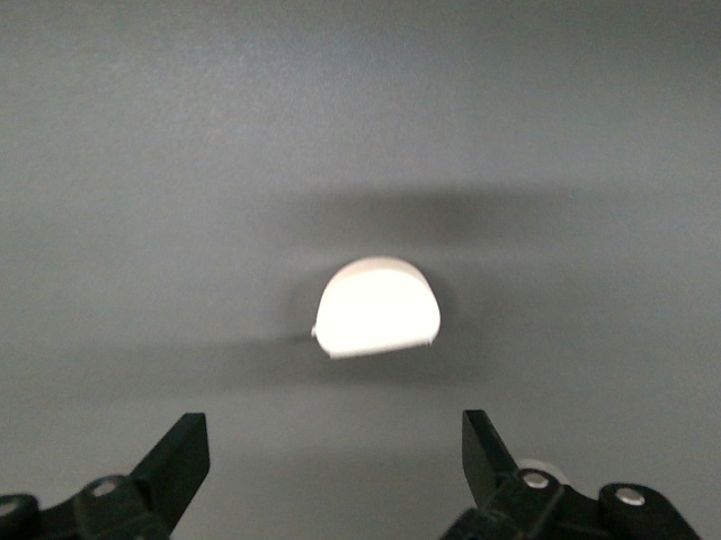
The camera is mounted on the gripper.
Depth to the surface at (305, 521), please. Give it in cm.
29.4 centimetres
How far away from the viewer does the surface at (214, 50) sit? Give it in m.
0.213 metres
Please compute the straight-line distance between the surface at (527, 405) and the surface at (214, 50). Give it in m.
0.270 metres
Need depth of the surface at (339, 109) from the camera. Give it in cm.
22.3 centimetres
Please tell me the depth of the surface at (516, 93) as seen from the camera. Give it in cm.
22.4 centimetres
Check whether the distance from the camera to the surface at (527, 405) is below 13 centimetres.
No
